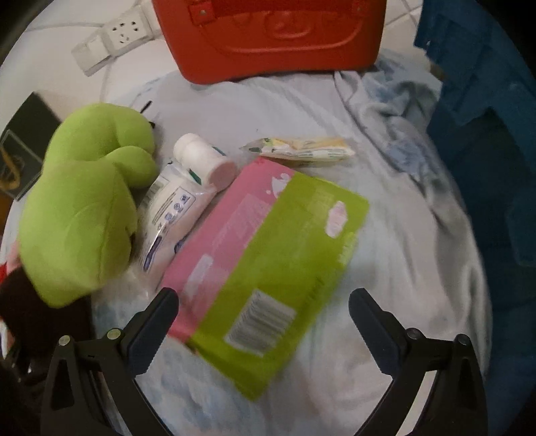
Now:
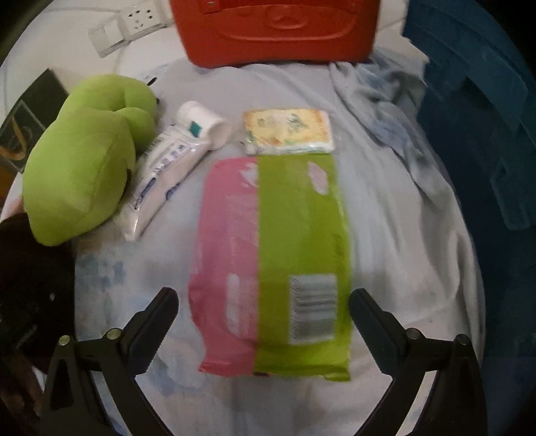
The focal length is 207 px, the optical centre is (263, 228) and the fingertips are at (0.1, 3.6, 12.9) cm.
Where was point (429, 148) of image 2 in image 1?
[443, 168]
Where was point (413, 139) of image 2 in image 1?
[428, 160]
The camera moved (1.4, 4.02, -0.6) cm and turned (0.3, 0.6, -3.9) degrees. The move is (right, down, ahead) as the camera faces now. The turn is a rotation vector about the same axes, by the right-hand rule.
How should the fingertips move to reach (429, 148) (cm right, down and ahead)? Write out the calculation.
Match in image 1: (443, 168)
Lens distortion: too large to triangulate
Depth ~ 17.2 cm
Right of the camera ~ 19.7 cm
Down from the camera ~ -9.5 cm
From the fingertips = (right, down, depth) - fingertips = (19.7, -9.5, 17.2) - (0.1, 3.6, 12.9) = (19.6, -13.1, 4.3) cm
Would closing now pinch that exact spot? no
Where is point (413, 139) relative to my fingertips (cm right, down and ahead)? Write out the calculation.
Match in image 1: (428, 160)
Lens distortion: too large to triangulate
Depth ~ 18.0 cm
Right of the camera ~ 17.7 cm
Down from the camera ~ -10.6 cm
From the fingertips = (right, down, depth) - fingertips = (17.7, -10.6, 18.0) - (0.1, 3.6, 12.9) = (17.6, -14.2, 5.1) cm
Would closing now pinch that exact spot? no
